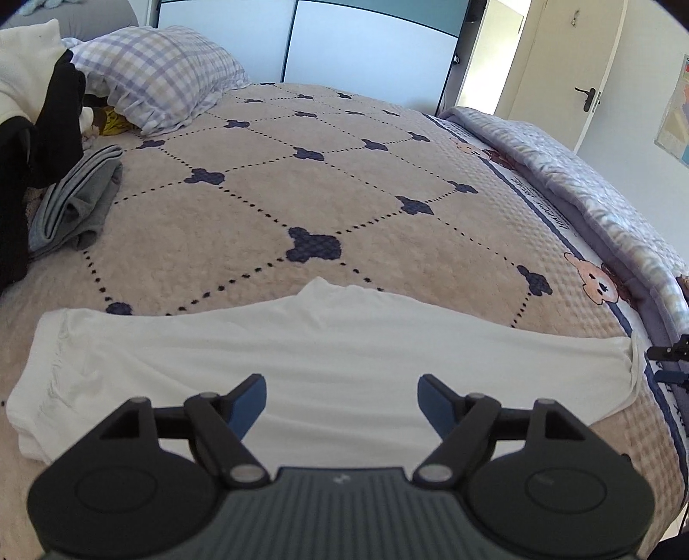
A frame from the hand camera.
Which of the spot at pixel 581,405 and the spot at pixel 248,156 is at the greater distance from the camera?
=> The spot at pixel 248,156
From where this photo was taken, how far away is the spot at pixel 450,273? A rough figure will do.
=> 36 centimetres
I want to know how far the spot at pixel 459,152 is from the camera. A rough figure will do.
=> 79 centimetres
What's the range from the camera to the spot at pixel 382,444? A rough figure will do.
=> 20 centimetres
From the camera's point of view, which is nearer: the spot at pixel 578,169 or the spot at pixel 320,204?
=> The spot at pixel 320,204
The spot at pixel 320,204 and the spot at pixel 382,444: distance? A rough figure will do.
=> 32 centimetres
